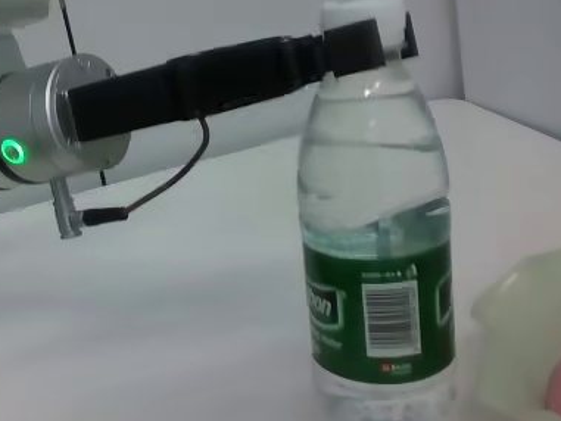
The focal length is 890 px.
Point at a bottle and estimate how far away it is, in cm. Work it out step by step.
Location: (374, 167)
Edge pixels: (302, 234), (449, 227)
Size in the image = √((449 - 302)² + (234 - 227)²) = 147 px
True size ≈ 6.2 cm
Distance from the camera = focal length × true size / size in the image = 890 × 6.2 / 147 = 37.5 cm
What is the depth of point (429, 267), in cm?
37.8
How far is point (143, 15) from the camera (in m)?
0.80
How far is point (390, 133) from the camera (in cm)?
36.8
